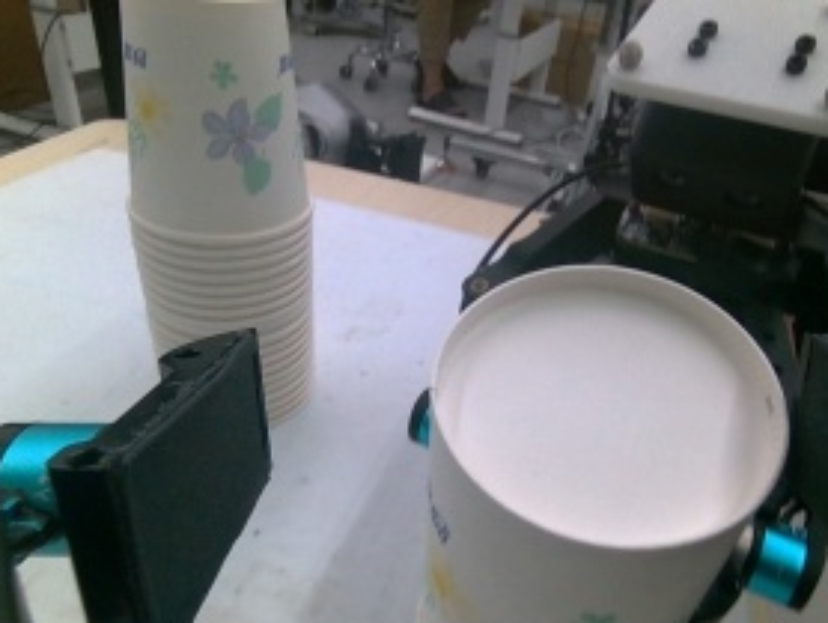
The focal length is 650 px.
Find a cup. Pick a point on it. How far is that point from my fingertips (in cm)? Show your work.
Where the fingertips would meet: pixel (522, 400), depth ≈ 11.4 cm
Cup: pixel (207, 52), depth ≈ 21.0 cm
Ahead = object depth − fingertip depth = 21.0 − 11.4 = 9.6 cm
Right of the fingertips ≈ -9.5 cm
Down from the fingertips ≈ -10.7 cm
Straight-line distance = √(ahead² + right² + down²) = √(9.6² + (-9.5)² + (-10.7)²) = 17.2 cm
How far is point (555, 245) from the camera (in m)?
0.190
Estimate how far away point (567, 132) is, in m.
2.781
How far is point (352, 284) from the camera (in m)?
0.419
